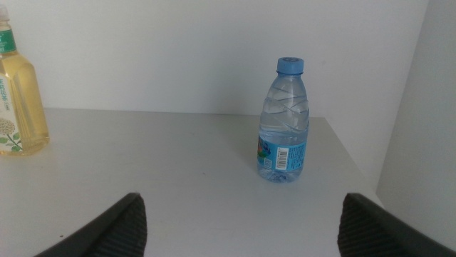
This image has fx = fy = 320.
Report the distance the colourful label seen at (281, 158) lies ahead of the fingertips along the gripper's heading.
28.6 centimetres
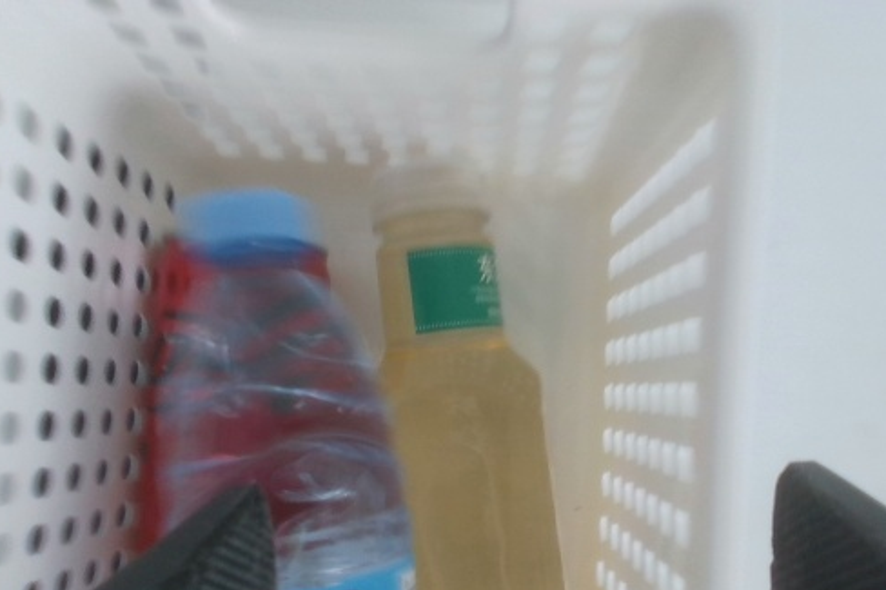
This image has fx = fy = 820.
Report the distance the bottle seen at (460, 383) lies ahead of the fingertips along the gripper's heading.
13.4 centimetres
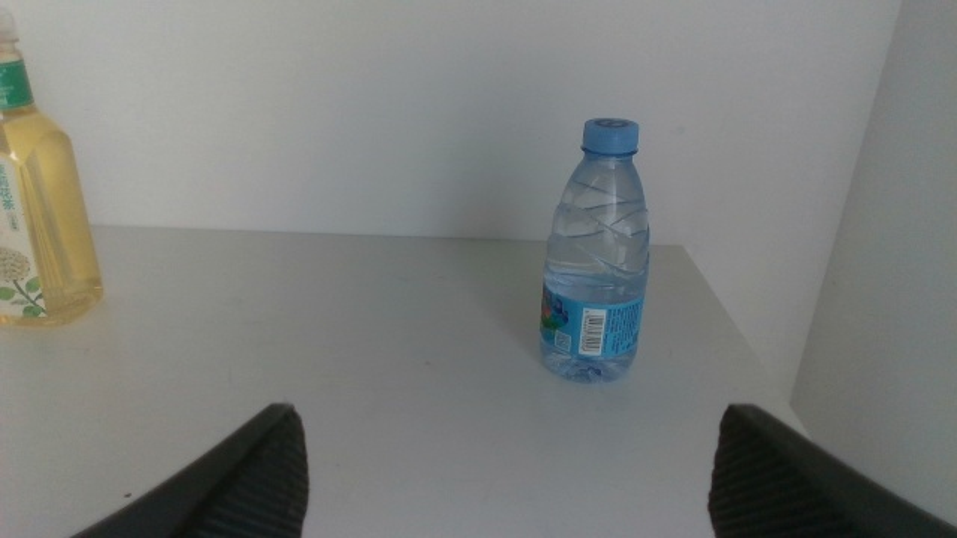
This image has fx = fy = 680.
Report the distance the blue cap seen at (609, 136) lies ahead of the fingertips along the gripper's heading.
28.6 centimetres
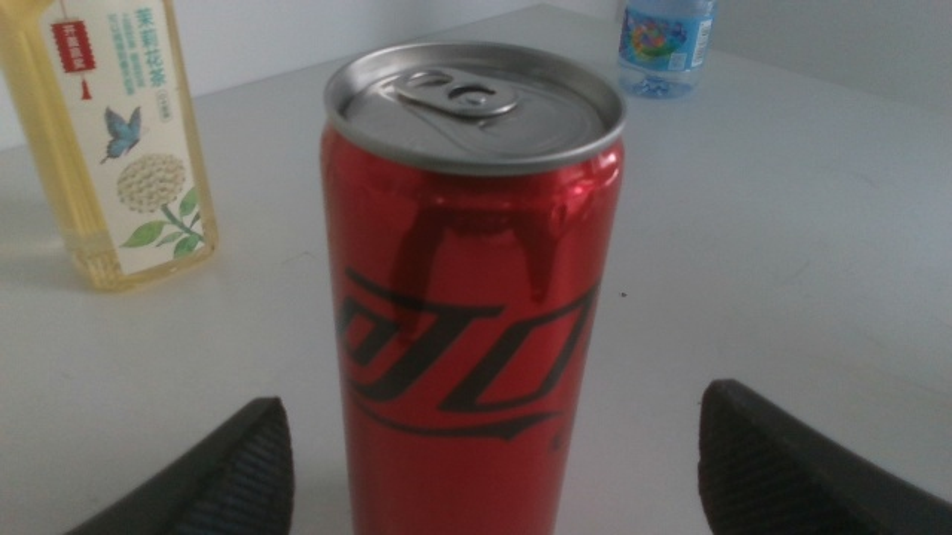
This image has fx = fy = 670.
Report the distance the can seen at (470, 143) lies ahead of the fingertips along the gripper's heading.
1.5 centimetres
